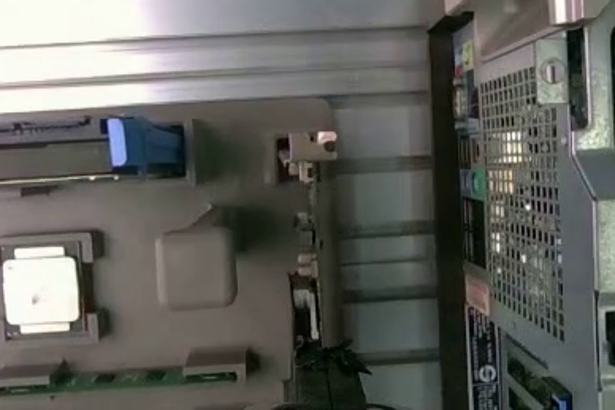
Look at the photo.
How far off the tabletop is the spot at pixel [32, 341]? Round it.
2 cm
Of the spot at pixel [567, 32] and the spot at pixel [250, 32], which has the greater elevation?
the spot at pixel [567, 32]
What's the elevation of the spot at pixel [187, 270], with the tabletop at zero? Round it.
15 cm
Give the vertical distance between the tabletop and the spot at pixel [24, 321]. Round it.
2 cm
